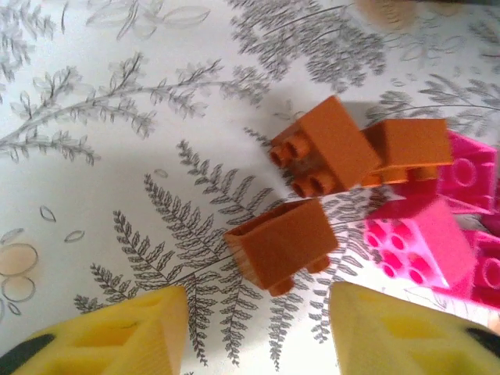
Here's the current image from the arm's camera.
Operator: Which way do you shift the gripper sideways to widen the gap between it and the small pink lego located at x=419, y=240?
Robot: Left.
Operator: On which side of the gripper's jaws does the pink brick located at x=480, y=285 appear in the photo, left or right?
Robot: Right.
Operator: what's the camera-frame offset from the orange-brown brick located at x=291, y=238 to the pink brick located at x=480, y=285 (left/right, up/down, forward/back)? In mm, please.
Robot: Right: 89 millimeters, then down: 27 millimeters, then forward: 33 millimeters.
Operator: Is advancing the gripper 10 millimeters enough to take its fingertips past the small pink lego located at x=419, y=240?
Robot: No.
